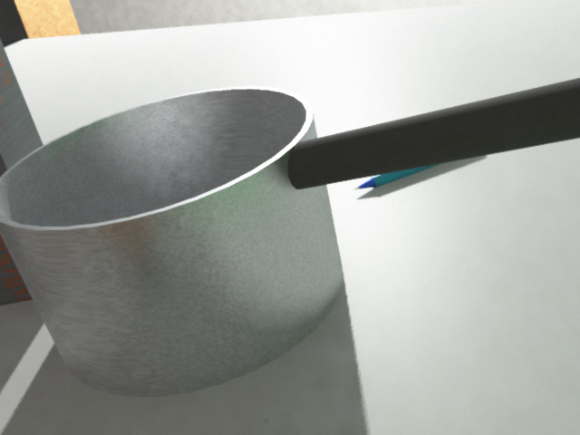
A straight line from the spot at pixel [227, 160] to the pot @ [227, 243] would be 154 mm long.
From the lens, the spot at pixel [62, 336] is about 356 mm away.
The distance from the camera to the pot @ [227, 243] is 320 mm.
